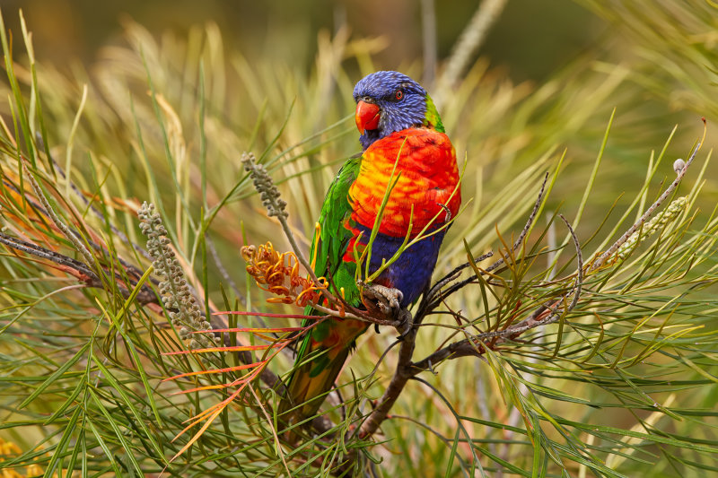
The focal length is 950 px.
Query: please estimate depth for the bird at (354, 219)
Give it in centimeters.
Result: 64.1 centimeters, roughly.
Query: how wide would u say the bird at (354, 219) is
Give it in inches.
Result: Approximately 3.3 inches.
